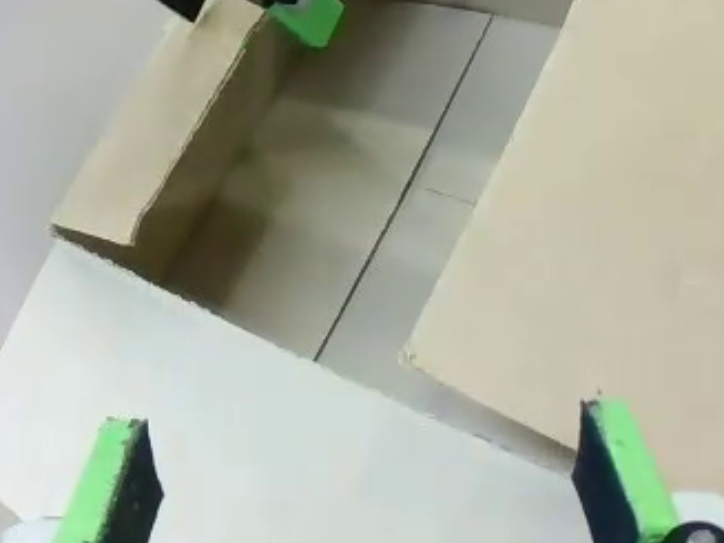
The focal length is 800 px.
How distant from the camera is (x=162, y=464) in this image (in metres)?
0.33

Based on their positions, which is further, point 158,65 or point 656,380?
point 158,65

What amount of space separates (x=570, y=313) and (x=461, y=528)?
0.09m

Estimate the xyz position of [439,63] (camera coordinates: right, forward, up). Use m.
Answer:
(0.048, 0.474, 0.126)

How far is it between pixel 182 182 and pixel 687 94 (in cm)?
30.2

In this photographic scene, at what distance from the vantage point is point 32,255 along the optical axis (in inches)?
21.53

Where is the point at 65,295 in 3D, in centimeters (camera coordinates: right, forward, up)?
(-15.0, 38.6, -1.4)

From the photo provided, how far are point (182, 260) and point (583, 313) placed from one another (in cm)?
29.9

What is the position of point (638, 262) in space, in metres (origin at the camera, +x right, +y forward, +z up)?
(0.092, 0.256, 0.002)

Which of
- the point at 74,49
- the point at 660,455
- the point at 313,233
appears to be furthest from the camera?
the point at 74,49

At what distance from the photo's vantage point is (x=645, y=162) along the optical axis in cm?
26.3

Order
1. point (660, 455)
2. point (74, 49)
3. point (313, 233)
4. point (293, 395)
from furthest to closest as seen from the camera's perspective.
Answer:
point (74, 49)
point (313, 233)
point (293, 395)
point (660, 455)

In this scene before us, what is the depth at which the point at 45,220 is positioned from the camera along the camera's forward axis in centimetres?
55.6

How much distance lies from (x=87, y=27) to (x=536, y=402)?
0.54m

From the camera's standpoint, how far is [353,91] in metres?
0.49

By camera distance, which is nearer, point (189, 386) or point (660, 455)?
point (660, 455)

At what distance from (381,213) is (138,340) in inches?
6.28

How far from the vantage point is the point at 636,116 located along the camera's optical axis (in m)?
0.27

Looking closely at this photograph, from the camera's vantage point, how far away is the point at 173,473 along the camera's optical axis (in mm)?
325

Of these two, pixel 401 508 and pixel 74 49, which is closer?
pixel 401 508

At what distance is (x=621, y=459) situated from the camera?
0.399ft

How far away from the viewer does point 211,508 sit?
31.1cm

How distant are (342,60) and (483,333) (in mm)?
297
